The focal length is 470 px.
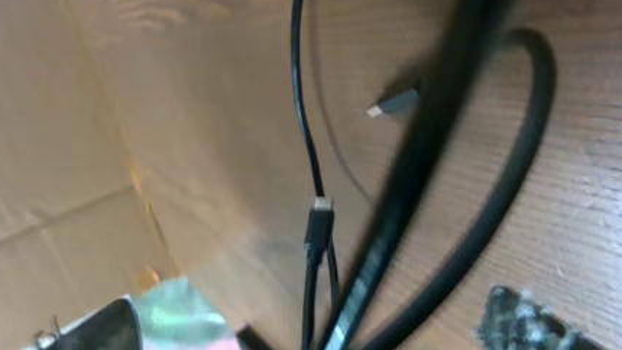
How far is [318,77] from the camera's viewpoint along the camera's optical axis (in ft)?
0.79

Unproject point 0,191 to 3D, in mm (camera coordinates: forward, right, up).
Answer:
(757, -513, -27)

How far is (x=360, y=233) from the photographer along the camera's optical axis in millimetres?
273

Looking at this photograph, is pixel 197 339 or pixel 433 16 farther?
pixel 197 339

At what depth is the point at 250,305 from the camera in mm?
562

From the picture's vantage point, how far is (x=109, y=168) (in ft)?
2.78

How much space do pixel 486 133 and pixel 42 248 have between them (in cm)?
85.2

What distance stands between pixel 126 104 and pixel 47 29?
0.707 feet

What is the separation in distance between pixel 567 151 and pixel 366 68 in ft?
0.30

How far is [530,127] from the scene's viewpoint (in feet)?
0.51

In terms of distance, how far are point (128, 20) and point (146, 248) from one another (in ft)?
1.80

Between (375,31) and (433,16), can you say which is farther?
(375,31)

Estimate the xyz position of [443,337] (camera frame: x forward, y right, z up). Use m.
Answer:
(0.248, 0.069, -0.085)

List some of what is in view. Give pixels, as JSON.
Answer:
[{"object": "black cord", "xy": [297, 84]}, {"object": "thick black robot wire", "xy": [533, 129]}]

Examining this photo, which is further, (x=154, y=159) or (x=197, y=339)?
(x=197, y=339)

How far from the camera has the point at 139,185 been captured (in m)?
0.88

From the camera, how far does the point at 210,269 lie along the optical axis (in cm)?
67.1

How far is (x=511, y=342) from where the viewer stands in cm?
8.5
